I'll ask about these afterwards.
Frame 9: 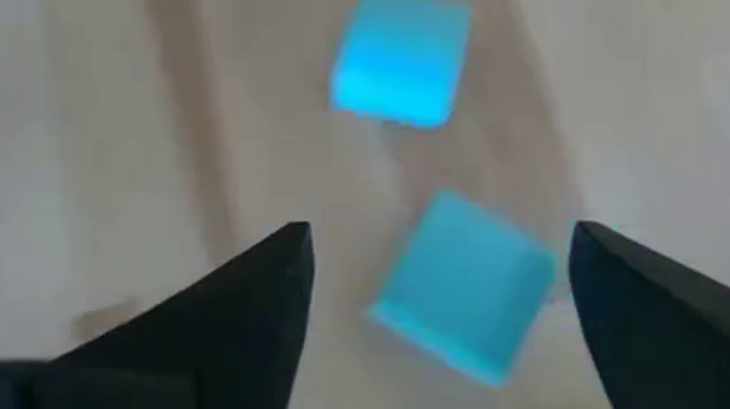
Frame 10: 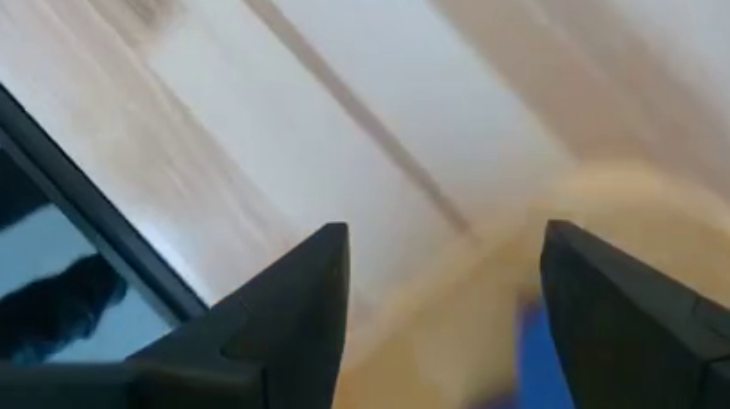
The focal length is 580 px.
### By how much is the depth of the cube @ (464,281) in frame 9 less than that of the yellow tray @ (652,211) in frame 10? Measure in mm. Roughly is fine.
57mm

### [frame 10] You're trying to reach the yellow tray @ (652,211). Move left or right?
right

